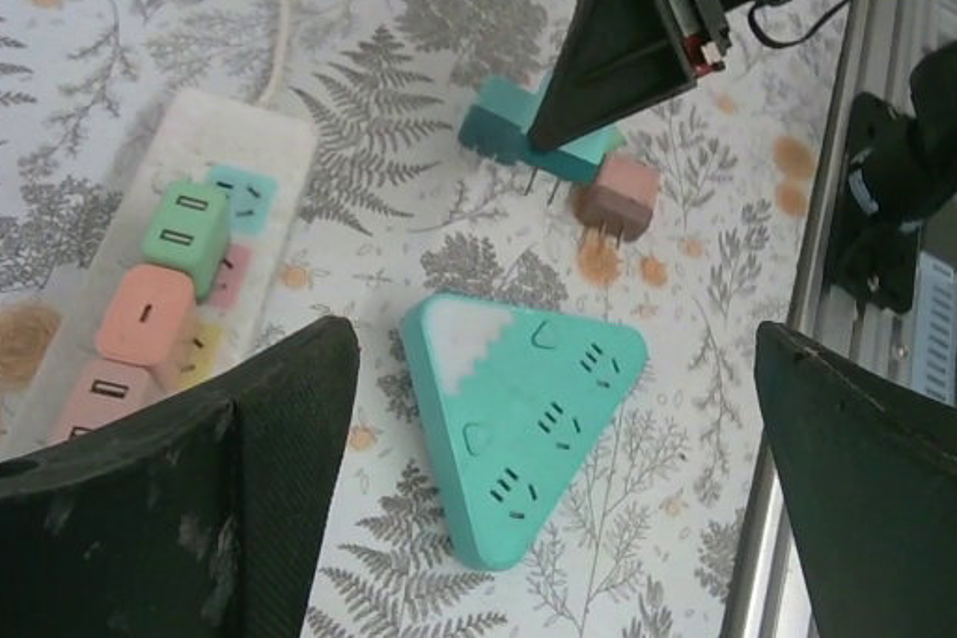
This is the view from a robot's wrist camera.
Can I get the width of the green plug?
approx. 3.7 centimeters
